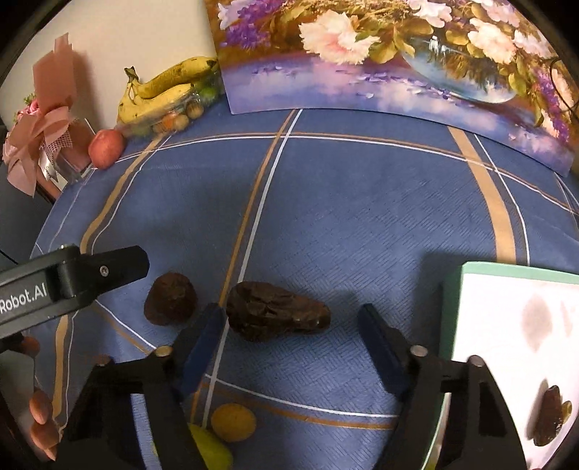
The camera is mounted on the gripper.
**Find out if the surface at x=322, y=298 is farther than 6 cm from the camera
Answer yes or no.**
yes

**Which one is farther, camera-wise: the surface at x=440, y=290 or the surface at x=192, y=130? Answer in a sentence.**
Checking the surface at x=440, y=290 against the surface at x=192, y=130, the farther from the camera turns out to be the surface at x=192, y=130.

**Depth of the surface at x=392, y=321 from the viewer? In cm, please. Answer in a sentence.**
The depth of the surface at x=392, y=321 is 11.7 cm.

**From the camera, how far is the surface at x=190, y=404? In cm, please. Answer in a sentence.**
The distance between the lens and the surface at x=190, y=404 is 11.1 cm.

